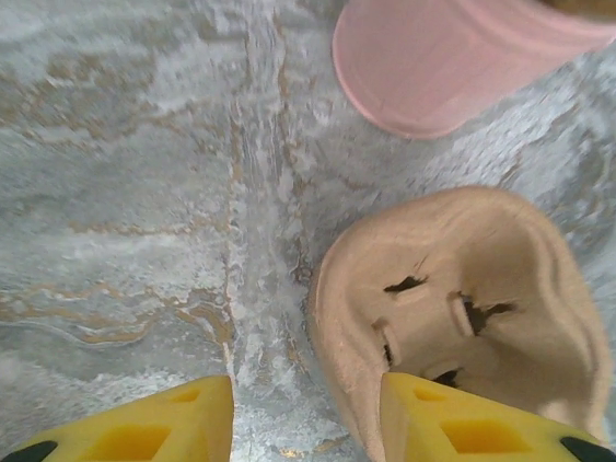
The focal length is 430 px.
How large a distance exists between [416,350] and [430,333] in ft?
0.035

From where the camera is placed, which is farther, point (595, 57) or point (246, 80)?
point (595, 57)

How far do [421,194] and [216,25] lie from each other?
14.0 centimetres

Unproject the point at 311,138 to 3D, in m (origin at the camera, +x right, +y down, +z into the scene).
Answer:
(0.002, -0.048, 0.226)

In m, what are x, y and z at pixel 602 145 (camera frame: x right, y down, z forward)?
(0.180, -0.052, 0.264)

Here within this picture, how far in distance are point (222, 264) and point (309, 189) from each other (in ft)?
0.191

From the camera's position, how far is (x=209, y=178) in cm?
21.4

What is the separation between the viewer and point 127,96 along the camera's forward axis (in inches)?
8.21

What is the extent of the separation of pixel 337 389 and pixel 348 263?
0.168 ft

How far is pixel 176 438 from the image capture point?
64mm

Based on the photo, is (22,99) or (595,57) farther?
(595,57)

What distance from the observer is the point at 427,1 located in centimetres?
14.6

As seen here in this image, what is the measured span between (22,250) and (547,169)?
0.283m

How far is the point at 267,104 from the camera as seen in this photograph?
0.223 m

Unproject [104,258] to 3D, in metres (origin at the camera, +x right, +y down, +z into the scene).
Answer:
(-0.097, 0.013, 0.200)

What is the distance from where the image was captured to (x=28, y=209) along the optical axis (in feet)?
0.641

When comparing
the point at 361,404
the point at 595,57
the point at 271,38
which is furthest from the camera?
the point at 595,57

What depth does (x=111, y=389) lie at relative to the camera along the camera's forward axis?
0.644 feet

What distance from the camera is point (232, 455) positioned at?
8.08 inches

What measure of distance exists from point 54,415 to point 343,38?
228 mm

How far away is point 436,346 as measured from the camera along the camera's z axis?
20.8cm

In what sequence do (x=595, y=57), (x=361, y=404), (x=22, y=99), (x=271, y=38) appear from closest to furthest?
(x=361, y=404) < (x=22, y=99) < (x=271, y=38) < (x=595, y=57)

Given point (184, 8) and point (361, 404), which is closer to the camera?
point (361, 404)
